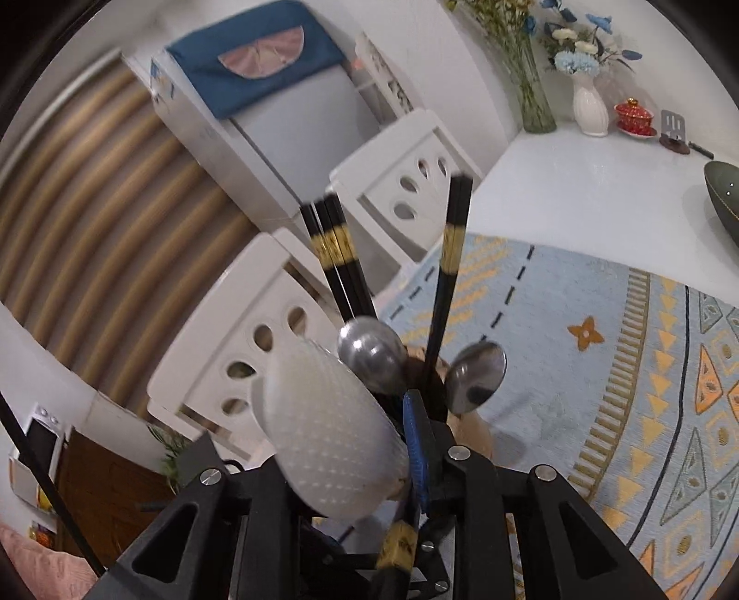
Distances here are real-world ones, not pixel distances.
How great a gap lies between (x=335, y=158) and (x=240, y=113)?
37.7 cm

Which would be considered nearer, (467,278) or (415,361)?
(415,361)

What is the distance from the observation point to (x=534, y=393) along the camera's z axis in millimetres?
232

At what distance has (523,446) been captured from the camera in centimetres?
20.9

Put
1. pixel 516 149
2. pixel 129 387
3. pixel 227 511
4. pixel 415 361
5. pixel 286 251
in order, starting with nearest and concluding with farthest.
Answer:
pixel 227 511, pixel 415 361, pixel 286 251, pixel 516 149, pixel 129 387

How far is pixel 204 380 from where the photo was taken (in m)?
0.383

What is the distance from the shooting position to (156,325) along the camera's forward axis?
118.3cm

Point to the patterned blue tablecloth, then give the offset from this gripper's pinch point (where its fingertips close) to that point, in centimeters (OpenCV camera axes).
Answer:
[600, 369], offset (21.9, 0.5, 7.7)

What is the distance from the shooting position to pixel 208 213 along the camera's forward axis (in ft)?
3.966

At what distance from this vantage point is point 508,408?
0.237m

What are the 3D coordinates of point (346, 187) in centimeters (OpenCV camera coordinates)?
(-4.2, -23.4, 43.7)

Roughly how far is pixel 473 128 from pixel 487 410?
2.315ft

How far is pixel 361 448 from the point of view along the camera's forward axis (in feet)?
0.265

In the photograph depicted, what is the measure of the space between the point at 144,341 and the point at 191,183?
2.806ft

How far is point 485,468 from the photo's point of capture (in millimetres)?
71

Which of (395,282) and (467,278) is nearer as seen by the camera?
(467,278)

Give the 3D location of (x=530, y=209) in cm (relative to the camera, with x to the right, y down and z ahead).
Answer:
(26.0, -19.2, 38.8)

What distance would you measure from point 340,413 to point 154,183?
1.566 meters
